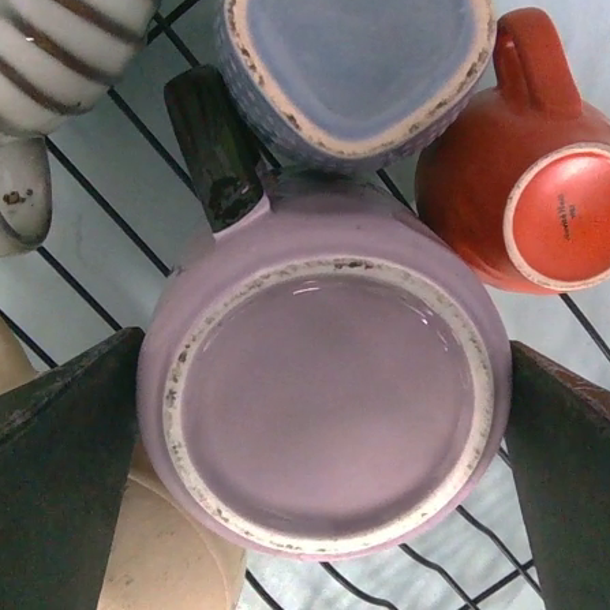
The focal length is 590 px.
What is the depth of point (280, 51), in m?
0.100
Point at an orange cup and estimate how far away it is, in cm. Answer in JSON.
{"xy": [530, 176], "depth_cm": 14.3}
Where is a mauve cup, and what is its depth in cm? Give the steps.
Pixel: (325, 374)
Opposite edges: (160, 303), (506, 338)
Apparent size = √((506 - 160)² + (338 - 303)²) = 348 px
Real size ≈ 7.3 cm
Distance = focal length × real size / apparent size = 590 × 7.3 / 348 = 12.4 cm
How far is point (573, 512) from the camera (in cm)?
9.7
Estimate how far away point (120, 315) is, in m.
0.220
